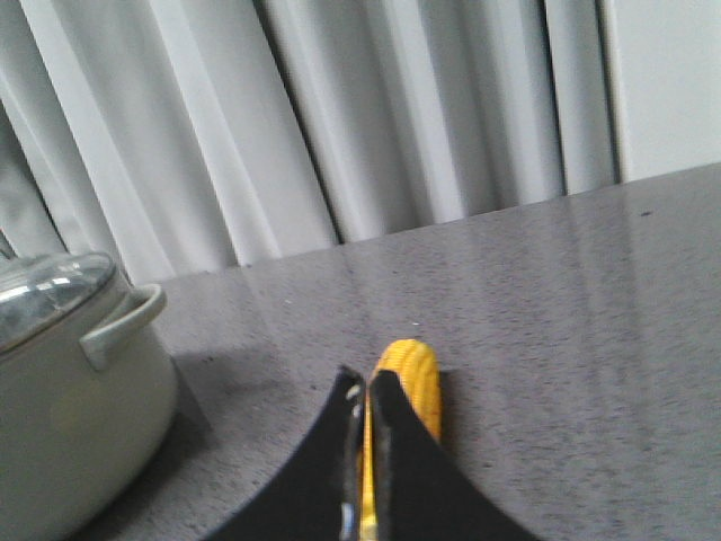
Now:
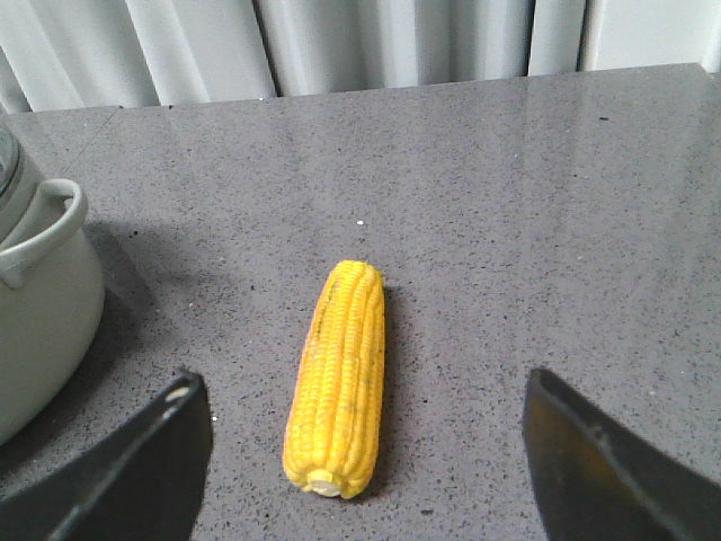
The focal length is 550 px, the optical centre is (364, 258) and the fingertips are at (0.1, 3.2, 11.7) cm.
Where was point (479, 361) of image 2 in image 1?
[542, 424]
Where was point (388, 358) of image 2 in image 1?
[447, 432]
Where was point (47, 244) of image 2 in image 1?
[129, 326]
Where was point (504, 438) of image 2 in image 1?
[575, 492]
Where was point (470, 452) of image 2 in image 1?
[539, 508]
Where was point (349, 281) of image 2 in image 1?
[401, 353]
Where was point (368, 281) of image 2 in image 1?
[420, 353]
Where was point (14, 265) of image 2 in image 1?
[99, 345]
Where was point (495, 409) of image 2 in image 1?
[563, 465]
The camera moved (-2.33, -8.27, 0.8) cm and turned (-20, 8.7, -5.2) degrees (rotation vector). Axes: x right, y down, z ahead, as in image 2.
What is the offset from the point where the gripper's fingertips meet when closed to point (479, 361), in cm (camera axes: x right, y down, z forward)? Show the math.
Match in image 1: (542, 424)
Lens distortion: small
Corrected for the turn = (542, 424) rotated by (20, -8.7, 5.2) degrees = (441, 235)
Shift in y = 235 - 361 = -126 px
Pixels from centre = 235 - 258 = -23 px
Depth = (focal length * move down - pixels from centre * move ahead) / shift = (550 * (-8.27) - (-23) * 0.8) / (-126) = (-4548.5 - (-18.4)) / (-126) = -4530.1 / (-126) = 36.0 cm
Right of the camera = (x - centre x) * depth / focal length = (479 - 364) * 36.0 / 550 = 7.5 cm
Down from the camera = (y - centre y) * depth / focal length = (361 - 258) * 36.0 / 550 = 6.7 cm
Offset = (right, down, depth) - fingertips = (7.5, 6.7, 36.0) - (0.1, 3.2, 11.7) = (7.4, 3.5, 24.3) cm
Between the fingers? no
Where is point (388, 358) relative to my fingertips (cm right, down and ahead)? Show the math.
Match in image 1: (447, 432)
Lens distortion: small
Corrected for the turn = (447, 432) rotated by (20, -8.7, 5.2) degrees = (354, 236)
Shift in y = 236 - 358 = -122 px
Pixels from centre = 236 - 258 = -22 px
Depth = (focal length * move down - pixels from centre * move ahead) / shift = (550 * (-8.27) - (-22) * 0.8) / (-122) = (-4548.5 - (-17.6)) / (-122) = -4530.9 / (-122) = 37.1 cm
Right of the camera = (x - centre x) * depth / focal length = (388 - 364) * 37.1 / 550 = 1.6 cm
Down from the camera = (y - centre y) * depth / focal length = (358 - 258) * 37.1 / 550 = 6.7 cm
Offset = (right, down, depth) - fingertips = (1.6, 6.7, 37.1) - (0.1, 3.2, 11.7) = (1.5, 3.5, 25.4) cm
Between the fingers? no
